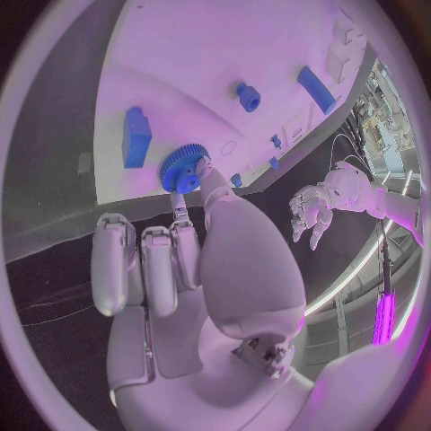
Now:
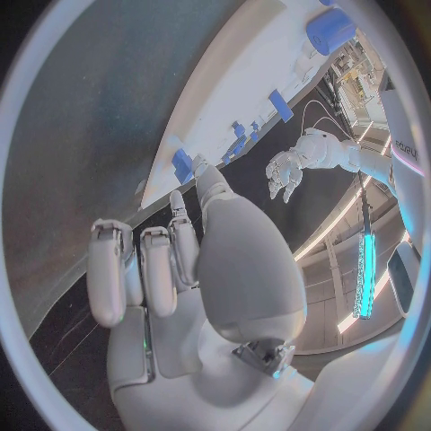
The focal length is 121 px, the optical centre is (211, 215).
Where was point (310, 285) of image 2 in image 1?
[312, 346]
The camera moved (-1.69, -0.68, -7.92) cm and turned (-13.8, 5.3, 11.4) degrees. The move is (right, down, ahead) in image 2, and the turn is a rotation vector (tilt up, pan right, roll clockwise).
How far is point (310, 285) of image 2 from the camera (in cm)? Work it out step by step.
In image 1: (312, 346)
Lens distortion: too large to triangulate
Depth by eye: about 194.4 cm
